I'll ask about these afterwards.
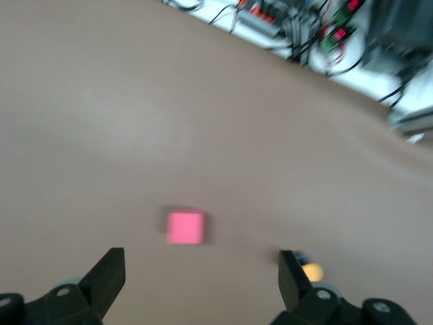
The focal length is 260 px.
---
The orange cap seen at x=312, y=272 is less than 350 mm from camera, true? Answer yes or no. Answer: no
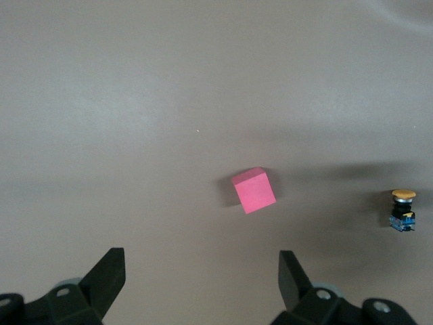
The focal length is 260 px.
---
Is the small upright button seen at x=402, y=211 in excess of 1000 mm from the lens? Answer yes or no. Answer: no
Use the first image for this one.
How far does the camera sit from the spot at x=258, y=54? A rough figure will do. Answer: 586 mm
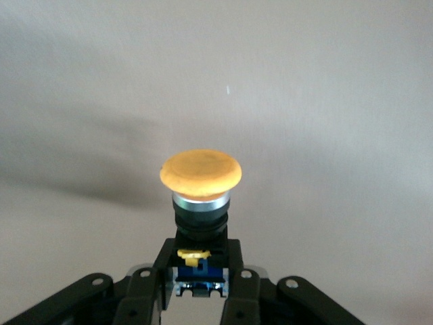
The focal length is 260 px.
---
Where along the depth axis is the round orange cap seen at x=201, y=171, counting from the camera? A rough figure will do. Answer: 120 mm
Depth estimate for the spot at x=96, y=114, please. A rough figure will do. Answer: 215 mm
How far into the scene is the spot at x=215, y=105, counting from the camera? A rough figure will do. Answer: 232 mm
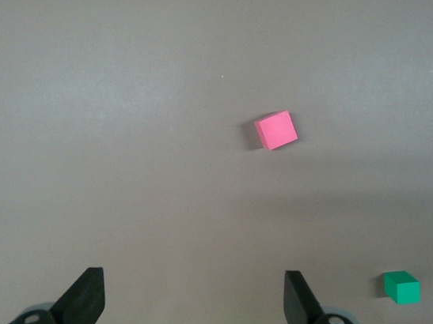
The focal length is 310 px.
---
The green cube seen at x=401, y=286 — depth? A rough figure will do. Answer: 650 mm
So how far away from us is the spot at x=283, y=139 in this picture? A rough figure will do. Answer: 593 mm
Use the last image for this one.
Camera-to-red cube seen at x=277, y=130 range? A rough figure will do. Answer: 590 mm
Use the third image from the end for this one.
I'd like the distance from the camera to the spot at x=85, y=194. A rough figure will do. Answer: 518 mm
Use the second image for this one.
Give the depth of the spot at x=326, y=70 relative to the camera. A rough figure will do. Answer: 494 mm
